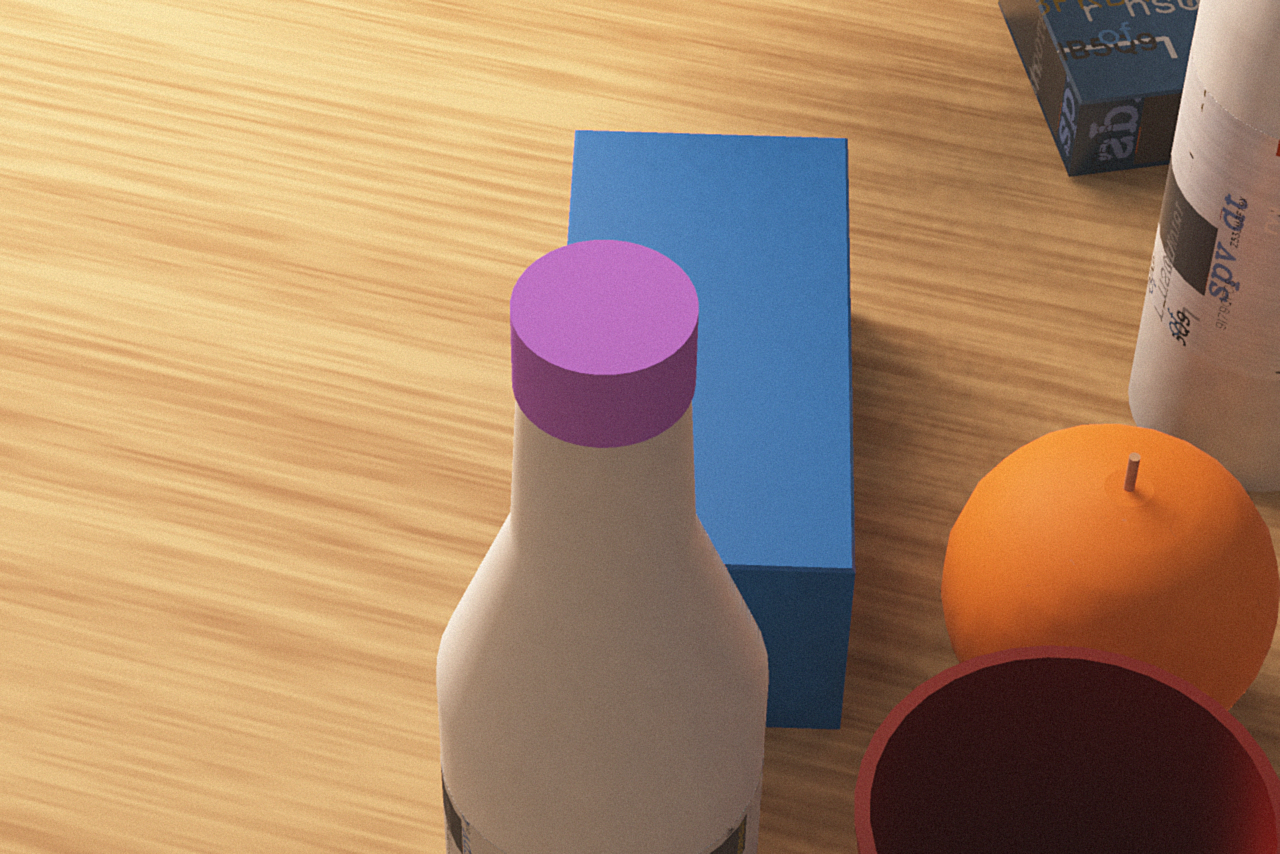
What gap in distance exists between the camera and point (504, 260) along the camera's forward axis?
83.3cm

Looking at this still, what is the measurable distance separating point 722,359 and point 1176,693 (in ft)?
0.51

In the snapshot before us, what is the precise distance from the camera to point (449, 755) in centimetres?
56.7

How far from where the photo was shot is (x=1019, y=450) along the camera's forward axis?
712mm

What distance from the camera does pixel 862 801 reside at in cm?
60.1

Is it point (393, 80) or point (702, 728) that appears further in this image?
point (393, 80)

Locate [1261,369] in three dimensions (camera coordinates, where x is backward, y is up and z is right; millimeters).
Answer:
(-750, 14, 148)

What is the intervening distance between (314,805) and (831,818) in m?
0.12

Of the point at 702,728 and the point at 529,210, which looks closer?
the point at 702,728

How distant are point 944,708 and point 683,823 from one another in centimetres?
8.6

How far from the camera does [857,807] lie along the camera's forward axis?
0.60 metres

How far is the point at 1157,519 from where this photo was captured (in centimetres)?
68.4

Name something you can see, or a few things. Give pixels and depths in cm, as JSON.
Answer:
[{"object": "bottle", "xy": [602, 594], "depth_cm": 52.7}]

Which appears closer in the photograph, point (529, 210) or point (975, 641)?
point (975, 641)

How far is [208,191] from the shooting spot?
0.85m

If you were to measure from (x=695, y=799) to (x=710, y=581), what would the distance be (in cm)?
4.1

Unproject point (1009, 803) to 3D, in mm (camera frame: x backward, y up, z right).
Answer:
(-651, -78, 77)

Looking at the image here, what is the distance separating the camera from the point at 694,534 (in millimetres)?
535
